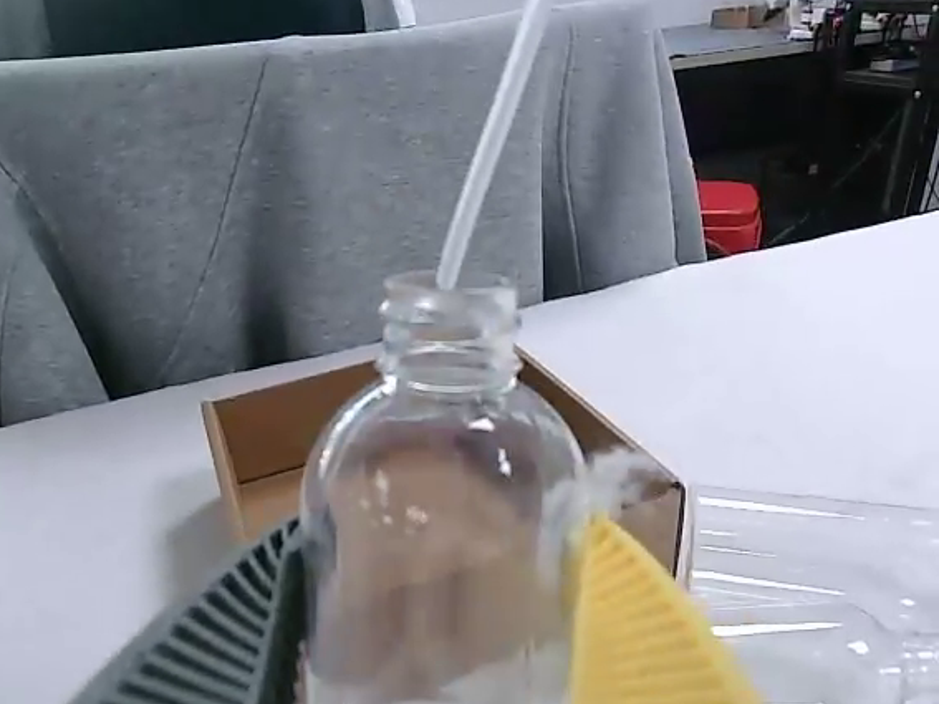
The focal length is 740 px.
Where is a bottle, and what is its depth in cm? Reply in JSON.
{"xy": [444, 476], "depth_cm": 10.3}
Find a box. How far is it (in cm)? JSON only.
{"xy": [264, 431], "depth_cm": 37.1}
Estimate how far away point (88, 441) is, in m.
0.43
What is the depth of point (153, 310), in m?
0.47
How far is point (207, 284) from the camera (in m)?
0.47
